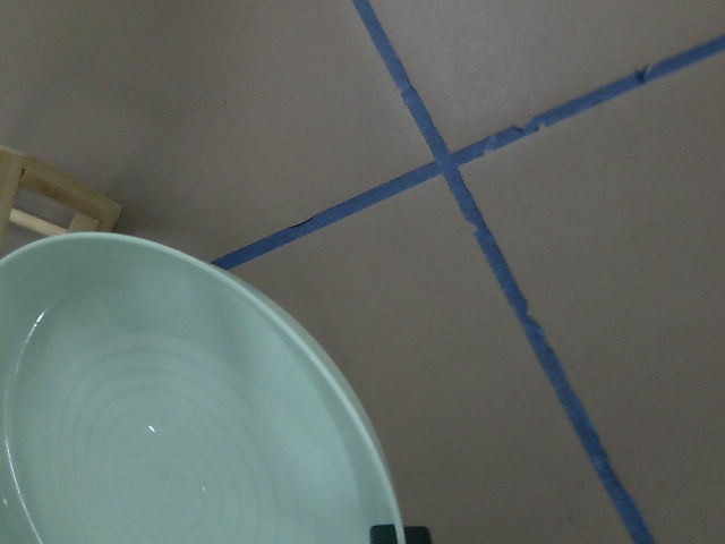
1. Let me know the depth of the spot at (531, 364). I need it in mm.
298 mm
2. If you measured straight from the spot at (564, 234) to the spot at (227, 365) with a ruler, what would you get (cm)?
21.3 cm
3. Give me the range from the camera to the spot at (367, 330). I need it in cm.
31.6 cm
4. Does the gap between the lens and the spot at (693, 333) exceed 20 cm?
yep
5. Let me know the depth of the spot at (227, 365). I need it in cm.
18.7 cm
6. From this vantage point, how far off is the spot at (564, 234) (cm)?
30.9 cm
